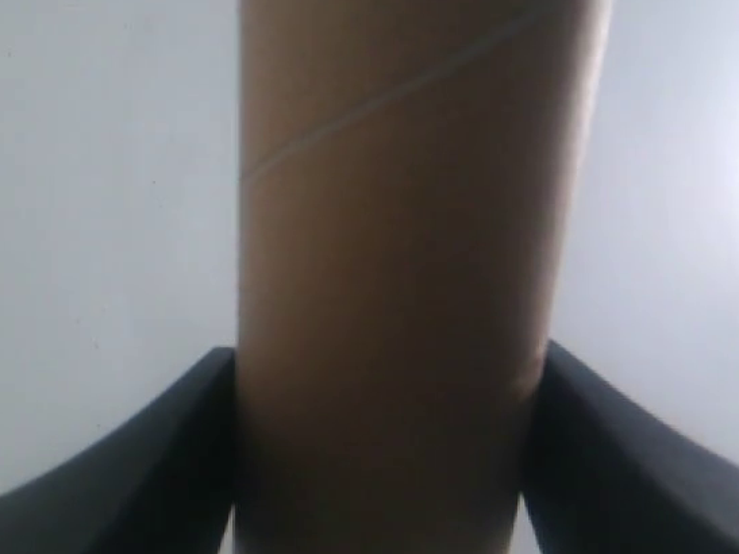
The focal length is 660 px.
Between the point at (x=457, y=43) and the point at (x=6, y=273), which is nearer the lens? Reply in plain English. The point at (x=457, y=43) is closer.
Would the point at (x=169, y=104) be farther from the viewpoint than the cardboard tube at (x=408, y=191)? yes
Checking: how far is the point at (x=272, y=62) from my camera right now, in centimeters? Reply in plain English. Approximately 8.5 centimeters.
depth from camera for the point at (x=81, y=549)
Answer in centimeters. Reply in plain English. About 6.9 centimeters from the camera.
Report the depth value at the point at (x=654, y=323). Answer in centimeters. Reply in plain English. Close to 74.0 centimeters.
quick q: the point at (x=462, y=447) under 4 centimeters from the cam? no
